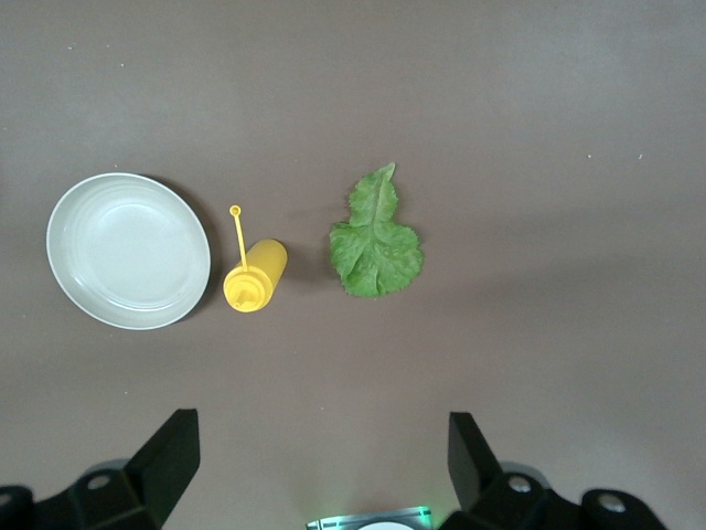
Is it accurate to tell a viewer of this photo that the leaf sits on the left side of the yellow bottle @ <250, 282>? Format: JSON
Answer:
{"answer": "no"}
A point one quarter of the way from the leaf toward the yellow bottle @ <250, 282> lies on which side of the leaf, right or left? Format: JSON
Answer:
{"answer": "left"}
